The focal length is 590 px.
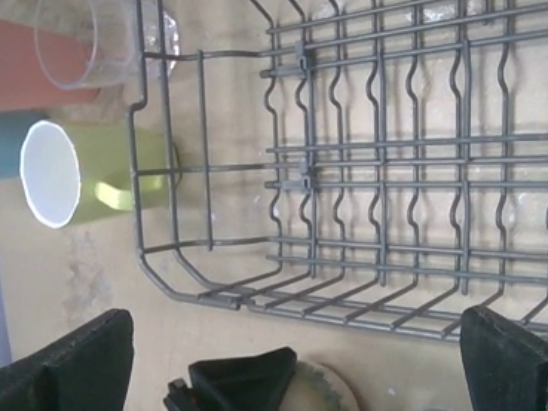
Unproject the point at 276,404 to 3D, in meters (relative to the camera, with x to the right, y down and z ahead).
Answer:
(0.002, 0.123, 0.353)

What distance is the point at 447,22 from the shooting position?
1.194ft

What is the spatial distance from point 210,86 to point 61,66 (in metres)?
0.151

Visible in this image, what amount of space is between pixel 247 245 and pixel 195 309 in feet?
0.315

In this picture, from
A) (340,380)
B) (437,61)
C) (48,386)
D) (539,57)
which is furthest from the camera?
(340,380)

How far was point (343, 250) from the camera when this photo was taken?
1.410 ft

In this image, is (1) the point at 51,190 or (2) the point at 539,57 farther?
(1) the point at 51,190

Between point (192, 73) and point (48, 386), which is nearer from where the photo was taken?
point (48, 386)

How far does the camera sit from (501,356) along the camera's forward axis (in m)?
0.113

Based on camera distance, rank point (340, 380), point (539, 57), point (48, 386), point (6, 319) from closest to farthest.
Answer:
point (48, 386) → point (539, 57) → point (340, 380) → point (6, 319)

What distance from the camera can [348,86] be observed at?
0.415 m

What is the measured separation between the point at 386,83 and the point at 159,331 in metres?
0.338

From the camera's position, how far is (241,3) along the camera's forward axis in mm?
470

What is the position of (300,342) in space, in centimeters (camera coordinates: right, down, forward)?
(2.2, 11.2, 47.0)

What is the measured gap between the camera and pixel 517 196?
34.9 centimetres

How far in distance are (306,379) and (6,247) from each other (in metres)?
0.515

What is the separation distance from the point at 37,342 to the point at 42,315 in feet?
0.147

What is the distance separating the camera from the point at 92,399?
0.119 meters

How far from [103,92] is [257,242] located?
9.46 inches

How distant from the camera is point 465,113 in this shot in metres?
0.360

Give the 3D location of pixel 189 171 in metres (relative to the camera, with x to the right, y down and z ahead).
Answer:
(-0.069, -0.027, 0.485)

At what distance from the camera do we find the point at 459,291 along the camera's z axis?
1.246ft

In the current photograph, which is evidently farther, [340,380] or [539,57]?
[340,380]
